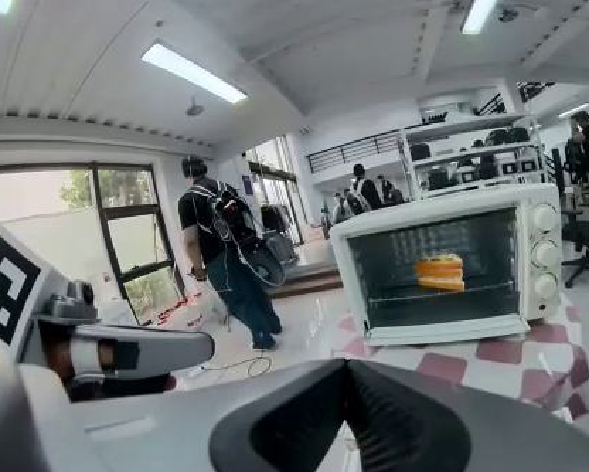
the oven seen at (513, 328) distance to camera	0.23 m
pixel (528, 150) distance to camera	1.72 m
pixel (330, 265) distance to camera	3.41 m
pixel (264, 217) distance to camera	4.81 m
